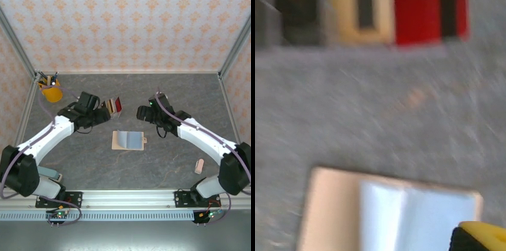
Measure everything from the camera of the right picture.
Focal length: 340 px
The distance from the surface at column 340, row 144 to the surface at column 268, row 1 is 10.8cm.
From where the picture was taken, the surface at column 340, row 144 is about 24.0cm away.
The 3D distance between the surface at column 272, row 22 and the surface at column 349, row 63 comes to 7.1cm.
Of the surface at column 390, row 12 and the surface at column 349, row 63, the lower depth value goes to the surface at column 390, row 12.
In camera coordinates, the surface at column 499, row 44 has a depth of 32.1cm.
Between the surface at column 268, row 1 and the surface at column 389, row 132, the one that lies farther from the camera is the surface at column 389, row 132.
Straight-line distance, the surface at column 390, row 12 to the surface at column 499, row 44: 16.6cm.
